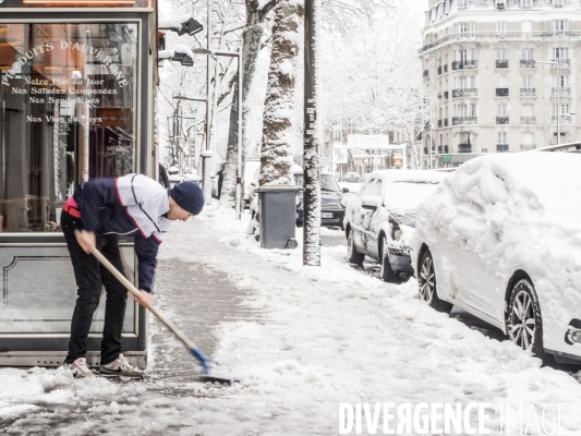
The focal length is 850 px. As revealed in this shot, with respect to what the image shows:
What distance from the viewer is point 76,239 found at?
226 inches

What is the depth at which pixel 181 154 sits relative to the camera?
7331 centimetres

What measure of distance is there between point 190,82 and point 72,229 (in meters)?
57.6

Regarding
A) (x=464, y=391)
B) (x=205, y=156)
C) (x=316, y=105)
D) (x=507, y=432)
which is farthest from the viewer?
(x=205, y=156)

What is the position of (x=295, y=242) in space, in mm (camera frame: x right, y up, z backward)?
(103, -462, -15984)

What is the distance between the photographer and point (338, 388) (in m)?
5.74

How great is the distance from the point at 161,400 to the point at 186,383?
0.49 meters

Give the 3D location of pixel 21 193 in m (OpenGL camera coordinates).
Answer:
(-2.02, 0.18, -6.39)

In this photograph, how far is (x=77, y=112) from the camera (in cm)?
644

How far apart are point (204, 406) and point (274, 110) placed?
12115 mm

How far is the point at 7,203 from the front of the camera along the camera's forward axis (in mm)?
6352

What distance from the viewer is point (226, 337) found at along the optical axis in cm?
757

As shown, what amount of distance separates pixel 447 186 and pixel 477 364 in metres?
3.22

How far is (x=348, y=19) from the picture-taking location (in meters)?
31.1

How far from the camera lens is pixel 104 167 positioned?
6.47m

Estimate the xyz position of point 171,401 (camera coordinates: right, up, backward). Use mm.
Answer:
(-753, -1165, -5387)

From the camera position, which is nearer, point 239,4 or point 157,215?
point 157,215

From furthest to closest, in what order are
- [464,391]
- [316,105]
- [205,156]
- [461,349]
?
[205,156]
[316,105]
[461,349]
[464,391]

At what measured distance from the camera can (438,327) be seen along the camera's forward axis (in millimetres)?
8094

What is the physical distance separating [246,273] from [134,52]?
629 centimetres

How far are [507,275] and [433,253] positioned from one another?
2.28 m

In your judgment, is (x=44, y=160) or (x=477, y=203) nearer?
(x=44, y=160)

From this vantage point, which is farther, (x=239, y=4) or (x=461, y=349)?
(x=239, y=4)
